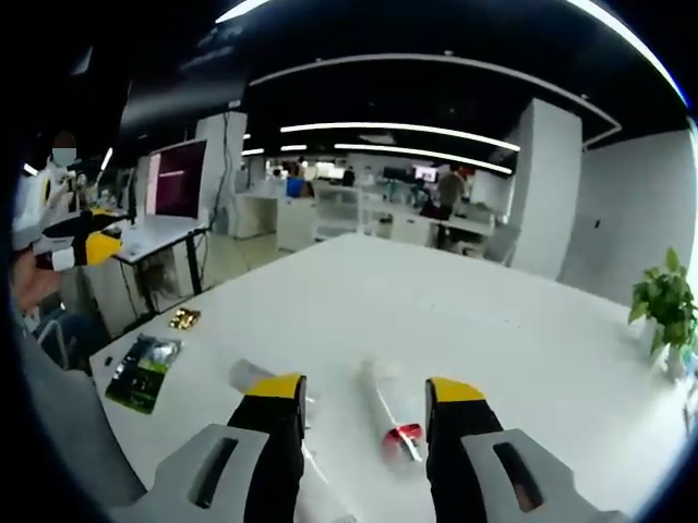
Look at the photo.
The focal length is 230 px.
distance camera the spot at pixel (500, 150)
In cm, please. About 367.4 cm.
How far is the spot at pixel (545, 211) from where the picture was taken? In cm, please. Maybe 207.7 cm.
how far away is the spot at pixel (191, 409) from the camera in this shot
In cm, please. Somewhere near 19.2 cm.
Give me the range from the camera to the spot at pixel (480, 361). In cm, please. About 35.5 cm from the camera.
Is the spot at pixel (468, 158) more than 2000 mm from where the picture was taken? Yes
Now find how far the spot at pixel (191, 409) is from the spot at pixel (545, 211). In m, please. Just about 3.196 m.
